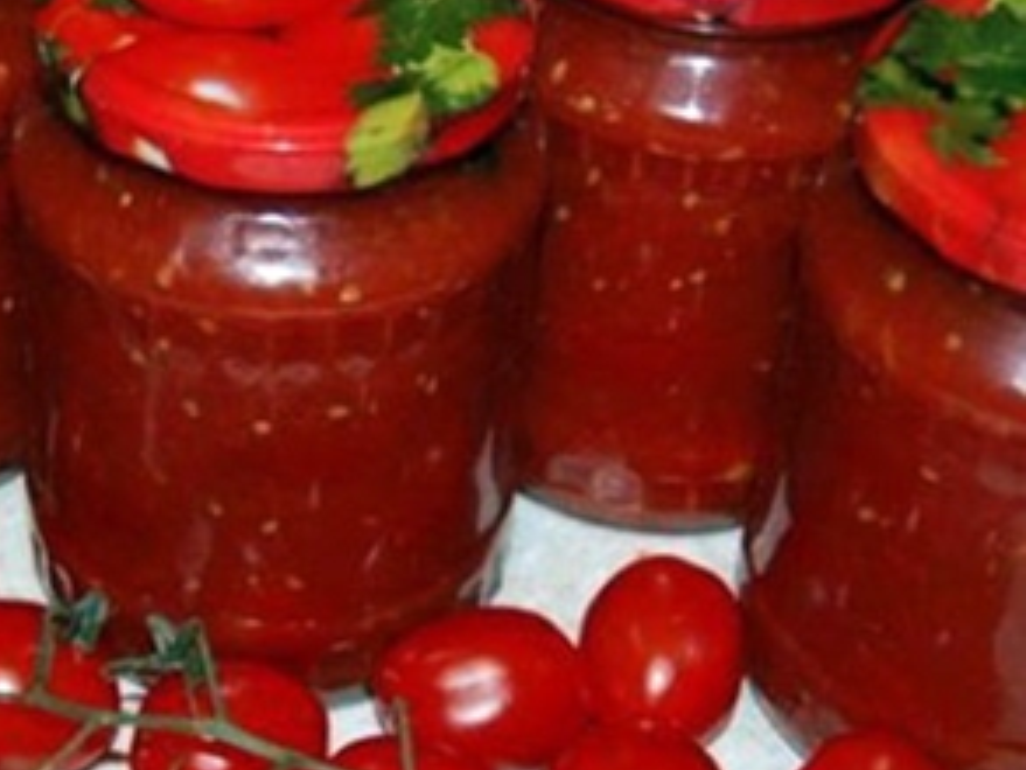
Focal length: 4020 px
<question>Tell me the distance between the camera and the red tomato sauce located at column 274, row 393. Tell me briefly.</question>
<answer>Approximately 0.675 m.</answer>
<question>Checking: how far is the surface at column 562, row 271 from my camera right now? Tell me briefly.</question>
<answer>About 0.737 m from the camera.</answer>
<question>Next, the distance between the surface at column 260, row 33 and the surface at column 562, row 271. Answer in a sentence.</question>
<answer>The distance is about 0.097 m.</answer>
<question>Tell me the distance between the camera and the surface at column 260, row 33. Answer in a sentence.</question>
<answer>The depth is 0.668 m.</answer>
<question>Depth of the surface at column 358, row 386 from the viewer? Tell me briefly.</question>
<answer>0.677 m.</answer>
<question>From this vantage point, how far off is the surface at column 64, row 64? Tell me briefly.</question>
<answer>0.665 m.</answer>
